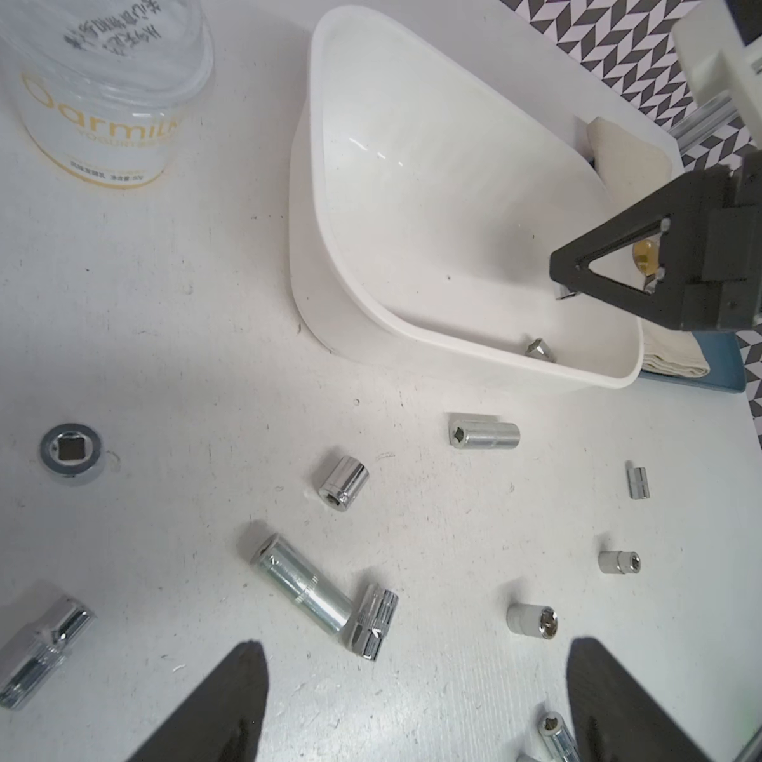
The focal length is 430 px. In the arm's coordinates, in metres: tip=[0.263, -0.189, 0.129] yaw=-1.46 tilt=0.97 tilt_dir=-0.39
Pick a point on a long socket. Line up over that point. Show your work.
Long socket: pixel (302, 583)
Where the gripper would land: (238, 603)
Error right in the picture ≈ 0.021 m
Error up in the picture ≈ 0.008 m
Picture right, in the arm's axes = (cos(yaw), sin(yaw)) = (cos(-1.46), sin(-1.46)) = (0.111, -0.994)
Picture up, in the arm's axes = (-sin(yaw), cos(yaw)) = (0.994, 0.111)
Move = error right × picture right + error up × picture up = 0.021 × (0.111, -0.994) + 0.008 × (0.994, 0.111) = (0.010, -0.020) m
Goal = tip + move = (0.263, -0.189) + (0.010, -0.020) = (0.273, -0.209) m
Distance to move = √(0.010² + (-0.020)²) = 0.022 m
Lined up to begin with (within 0.02 m)? 0.022 ≥ 0.02, so no
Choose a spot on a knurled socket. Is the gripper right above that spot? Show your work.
Knurled socket: pixel (374, 614)
Where the gripper would land: (238, 603)
Error right in the picture ≈ 0.060 m
Error up in the picture ≈ -0.007 m
Picture right, in the arm's axes = (cos(yaw), sin(yaw)) = (cos(-1.46), sin(-1.46)) = (0.111, -0.994)
Picture up, in the arm's axes = (-sin(yaw), cos(yaw)) = (0.994, 0.111)
Move = error right × picture right + error up × picture up = 0.060 × (0.111, -0.994) + (-0.007) × (0.994, 0.111) = (0.000, -0.060) m
Goal = tip + move = (0.263, -0.189) + (0.000, -0.060) = (0.263, -0.249) m
Distance to move = √(0.000² + (-0.060)²) = 0.060 m
Lined up (within 0.02 m)? 0.060 ≥ 0.02, so no
